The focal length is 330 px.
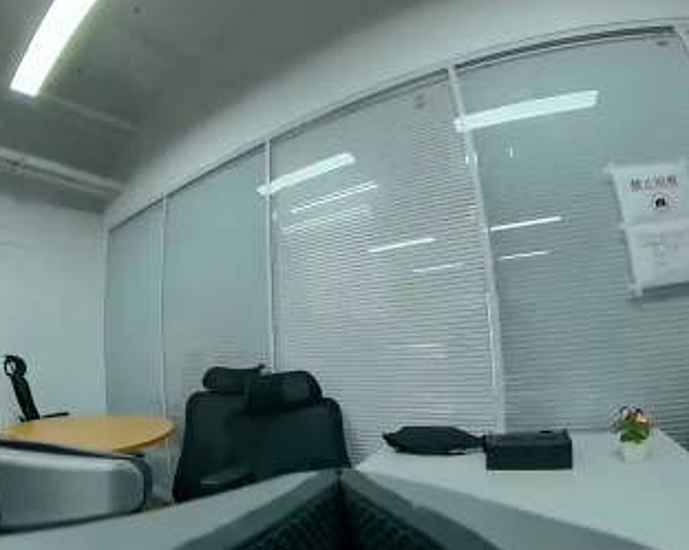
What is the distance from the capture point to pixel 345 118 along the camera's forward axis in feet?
5.464

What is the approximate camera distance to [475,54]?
1.334m

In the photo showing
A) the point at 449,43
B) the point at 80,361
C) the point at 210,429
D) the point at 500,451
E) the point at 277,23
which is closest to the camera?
the point at 500,451

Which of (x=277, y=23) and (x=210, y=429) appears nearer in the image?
(x=210, y=429)

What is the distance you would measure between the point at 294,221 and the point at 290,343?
24.47 inches

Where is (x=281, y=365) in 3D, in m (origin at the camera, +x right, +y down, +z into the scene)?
(-0.318, 0.453, 1.614)

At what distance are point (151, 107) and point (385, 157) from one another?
8.700 ft

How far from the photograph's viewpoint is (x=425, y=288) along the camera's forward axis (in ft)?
4.361

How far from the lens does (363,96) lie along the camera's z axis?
1.594m

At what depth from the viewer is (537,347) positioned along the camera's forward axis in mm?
1089

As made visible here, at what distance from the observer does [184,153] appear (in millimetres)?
2352

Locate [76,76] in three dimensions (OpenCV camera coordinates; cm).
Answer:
(-236.7, -184.5, 230.5)

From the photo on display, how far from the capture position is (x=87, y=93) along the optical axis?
2526 millimetres

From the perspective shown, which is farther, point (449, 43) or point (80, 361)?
point (80, 361)

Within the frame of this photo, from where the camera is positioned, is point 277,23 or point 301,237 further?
point 277,23

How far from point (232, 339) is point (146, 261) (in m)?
1.210

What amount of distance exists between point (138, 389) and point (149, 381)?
20.8cm

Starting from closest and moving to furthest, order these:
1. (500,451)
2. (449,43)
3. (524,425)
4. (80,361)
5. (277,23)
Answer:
(500,451), (524,425), (449,43), (277,23), (80,361)

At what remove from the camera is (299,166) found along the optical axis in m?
1.757

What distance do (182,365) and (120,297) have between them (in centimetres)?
114.0

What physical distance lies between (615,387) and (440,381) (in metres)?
0.643

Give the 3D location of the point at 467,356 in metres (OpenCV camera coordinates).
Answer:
(0.470, 0.306, 1.204)

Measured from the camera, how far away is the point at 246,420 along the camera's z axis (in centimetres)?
121.1
